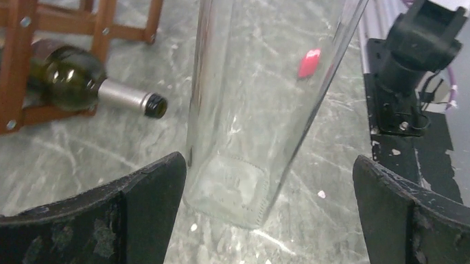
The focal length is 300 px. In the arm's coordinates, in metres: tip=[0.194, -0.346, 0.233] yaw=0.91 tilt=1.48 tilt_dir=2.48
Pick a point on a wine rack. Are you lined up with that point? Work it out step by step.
Wine rack: pixel (21, 14)
Spot straight below the gripper: (259, 252)
Offset right in the image: about -0.233 m
Offset up in the image: about 0.166 m
Image right, in the arm's axes = (cos(yaw), sin(yaw)) = (cos(0.91), sin(0.91)) = (0.614, 0.790)
Image up, in the arm's axes = (-sin(yaw), cos(yaw)) = (-0.790, 0.614)
Move = offset right * image right + offset up * image up = -0.233 * (0.614, 0.790) + 0.166 * (-0.790, 0.614) = (-0.274, -0.082) m
New position = tip + move = (0.194, -0.346) + (-0.274, -0.082) = (-0.080, -0.428) m
Distance to move = sqrt((-0.274)^2 + (-0.082)^2) = 0.286 m
Lined up (within 0.02 m)? 0.286 >= 0.02, so no
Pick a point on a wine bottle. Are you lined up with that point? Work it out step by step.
Wine bottle: pixel (70, 82)
Spot straight below the gripper: (259, 252)
Offset right in the image: about -0.217 m
Offset up in the image: about 0.148 m
Image right, in the arm's axes = (cos(yaw), sin(yaw)) = (cos(0.91), sin(0.91)) = (0.614, 0.790)
Image up, in the arm's axes = (-sin(yaw), cos(yaw)) = (-0.790, 0.614)
Move = offset right * image right + offset up * image up = -0.217 * (0.614, 0.790) + 0.148 * (-0.790, 0.614) = (-0.250, -0.081) m
New position = tip + move = (0.194, -0.346) + (-0.250, -0.081) = (-0.056, -0.427) m
Distance to move = sqrt((-0.250)^2 + (-0.081)^2) = 0.263 m
Lined up (within 0.02 m)? 0.263 >= 0.02, so no
